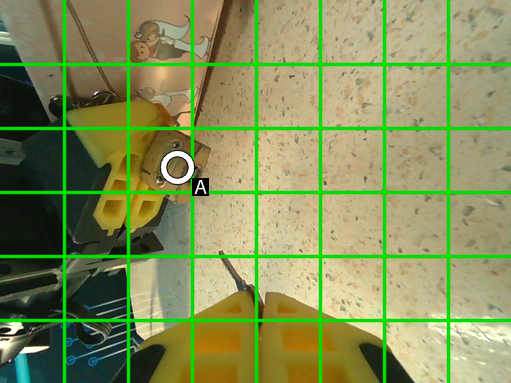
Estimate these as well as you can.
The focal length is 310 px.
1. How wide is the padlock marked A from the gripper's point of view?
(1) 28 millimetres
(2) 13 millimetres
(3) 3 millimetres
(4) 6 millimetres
1
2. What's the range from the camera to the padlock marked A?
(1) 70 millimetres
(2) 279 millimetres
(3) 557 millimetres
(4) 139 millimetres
4
